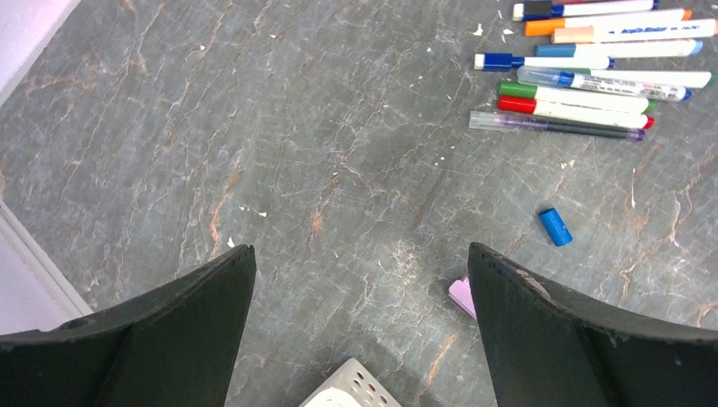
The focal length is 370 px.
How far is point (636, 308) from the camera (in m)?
0.31
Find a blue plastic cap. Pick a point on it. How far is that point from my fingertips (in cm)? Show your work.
Where the fingertips would meet: at (359, 250), depth ≈ 14.9 cm
Blue plastic cap: at (561, 237), depth ≈ 30.6 cm
Ahead = object depth − fingertip depth = 30.6 − 14.9 = 15.7 cm
Right of the fingertips ≈ 16.7 cm
Down from the fingertips ≈ 0.9 cm
Distance = √(ahead² + right² + down²) = √(15.7² + 16.7² + 0.9²) = 22.9 cm
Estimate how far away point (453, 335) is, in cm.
33.8
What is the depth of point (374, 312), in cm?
35.2
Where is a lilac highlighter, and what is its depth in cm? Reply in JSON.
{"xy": [460, 292], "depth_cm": 31.9}
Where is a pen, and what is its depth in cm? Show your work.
Pixel: (499, 122)
Edges: (470, 120), (644, 134)
Span in the image = √((644 − 470)² + (134 − 120)²) = 175 px
Real span ≈ 14.0 cm
Depth = focal length × real span / span in the image = 370 × 14.0 / 175 = 29.6 cm
